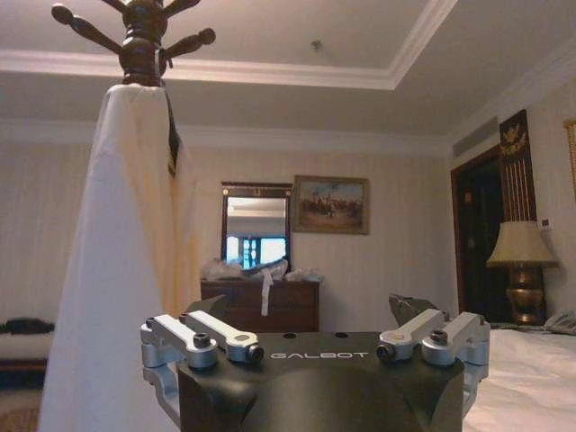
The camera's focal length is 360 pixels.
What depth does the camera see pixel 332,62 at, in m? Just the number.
2.875
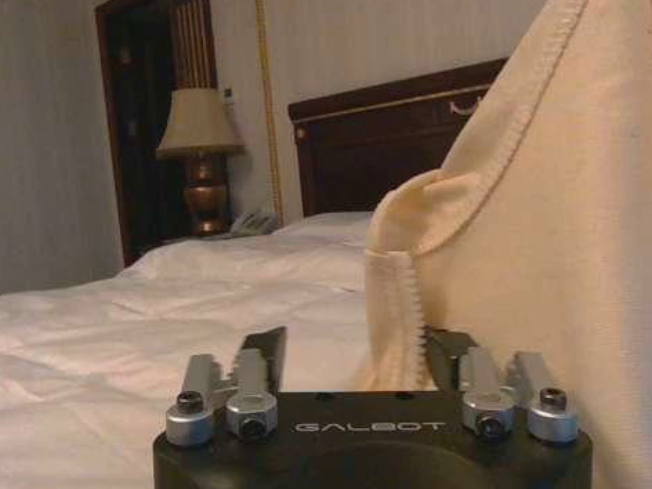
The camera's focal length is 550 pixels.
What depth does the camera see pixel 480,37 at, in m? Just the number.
1.977
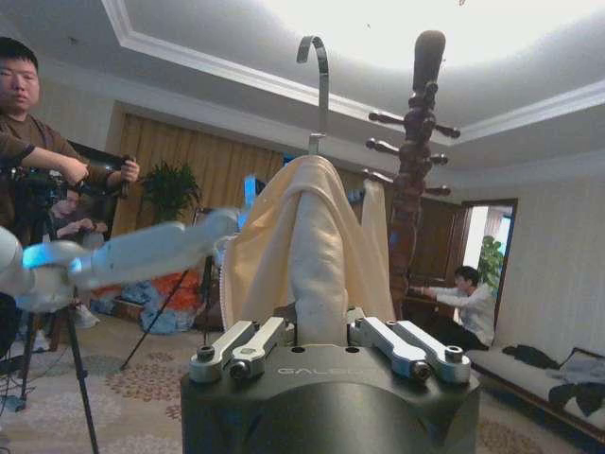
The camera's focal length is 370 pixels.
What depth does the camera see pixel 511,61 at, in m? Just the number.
2.568
